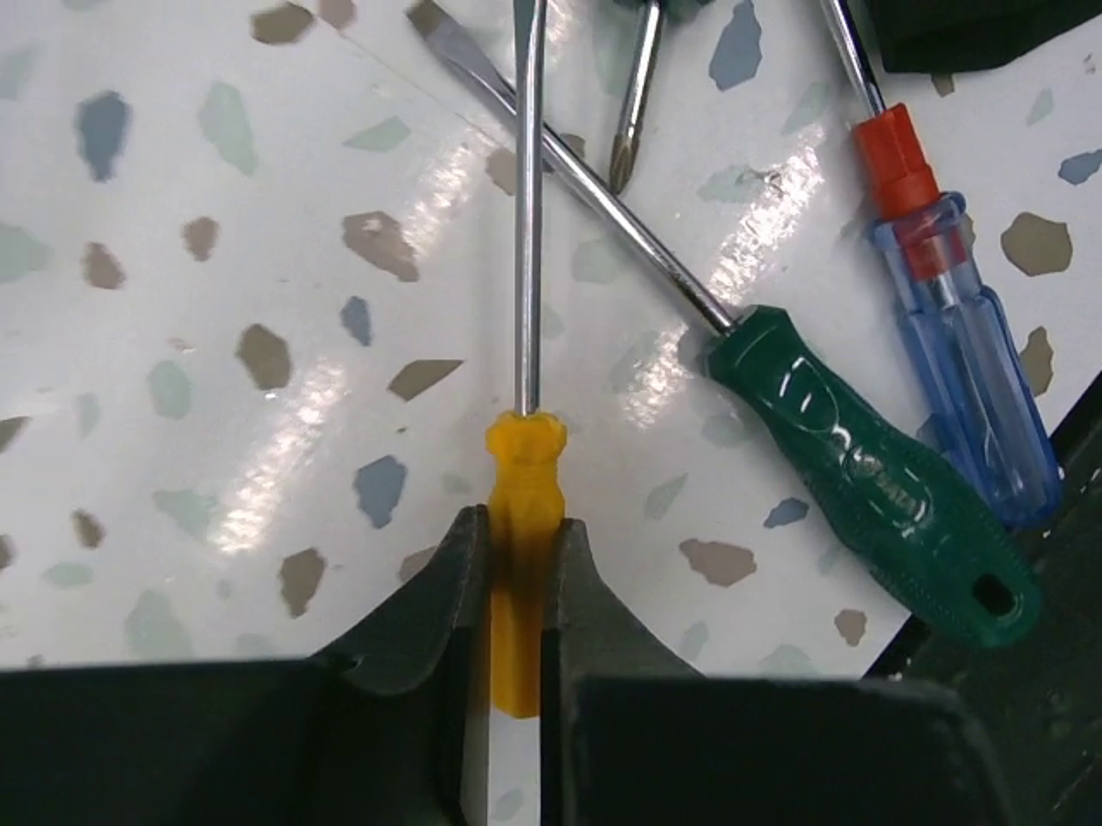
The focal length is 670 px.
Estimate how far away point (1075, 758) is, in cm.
18.5
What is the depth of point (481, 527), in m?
0.132
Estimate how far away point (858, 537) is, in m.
0.153
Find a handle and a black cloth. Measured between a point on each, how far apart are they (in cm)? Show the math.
Handle: pixel (892, 499), depth: about 14.6 cm
Black cloth: pixel (927, 35), depth: about 13.6 cm
Offset in the image plane: about 9.6 cm
Depth offset = 14.6 - 13.6 = 1.0 cm
Straight-line distance = sqrt(offset in the image plane^2 + depth offset^2) = sqrt(9.6^2 + 1.0^2) = 9.7 cm
